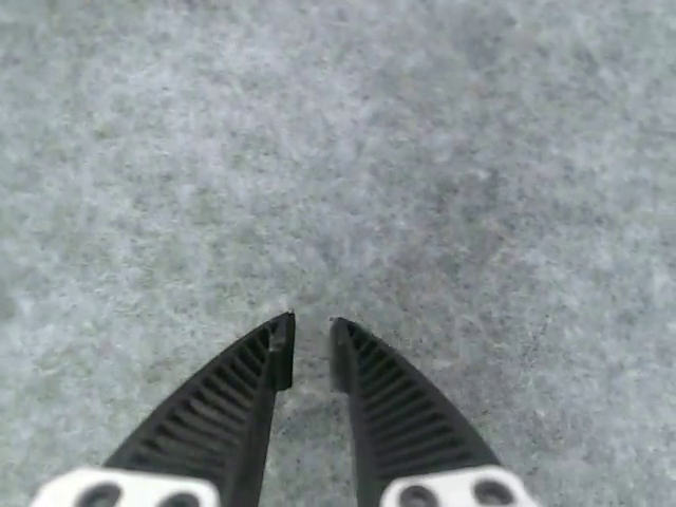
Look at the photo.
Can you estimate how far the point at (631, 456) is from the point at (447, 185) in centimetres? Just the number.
9.8

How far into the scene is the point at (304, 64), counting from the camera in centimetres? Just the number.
14.8

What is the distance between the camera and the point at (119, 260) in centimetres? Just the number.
13.9

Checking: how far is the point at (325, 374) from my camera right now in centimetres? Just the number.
13.8

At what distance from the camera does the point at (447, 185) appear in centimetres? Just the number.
14.7

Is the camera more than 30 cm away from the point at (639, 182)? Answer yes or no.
No

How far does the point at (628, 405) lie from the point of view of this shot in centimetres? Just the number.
14.3

